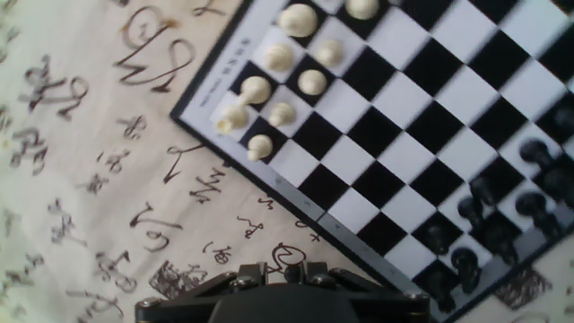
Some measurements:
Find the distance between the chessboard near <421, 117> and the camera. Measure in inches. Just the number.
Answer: 8.6
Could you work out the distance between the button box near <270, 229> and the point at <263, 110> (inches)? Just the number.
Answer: Not visible.
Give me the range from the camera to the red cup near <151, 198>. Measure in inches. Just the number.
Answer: Not in the image.
